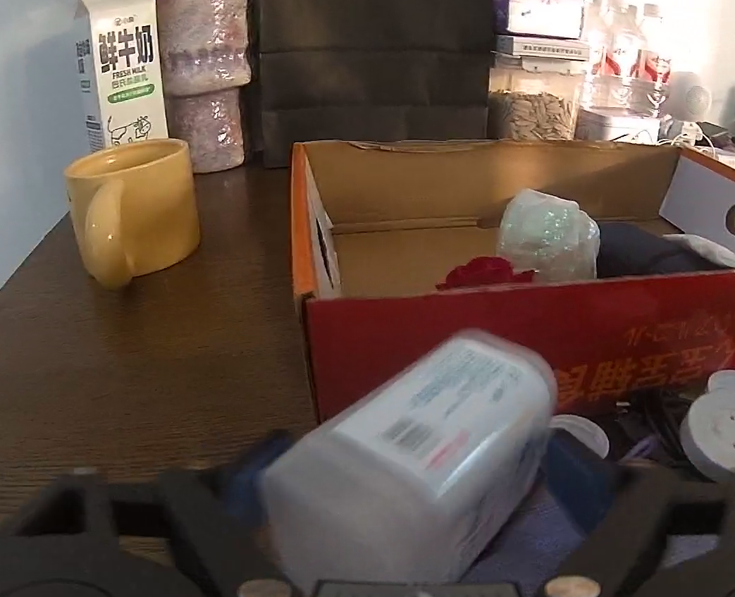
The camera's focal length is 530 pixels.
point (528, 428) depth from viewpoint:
0.129 m
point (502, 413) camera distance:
0.127 m
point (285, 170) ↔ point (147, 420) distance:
0.384 m
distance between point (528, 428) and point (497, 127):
0.525 m
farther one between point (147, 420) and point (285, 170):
point (285, 170)
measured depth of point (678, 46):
0.647 m
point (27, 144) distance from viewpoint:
0.593 m
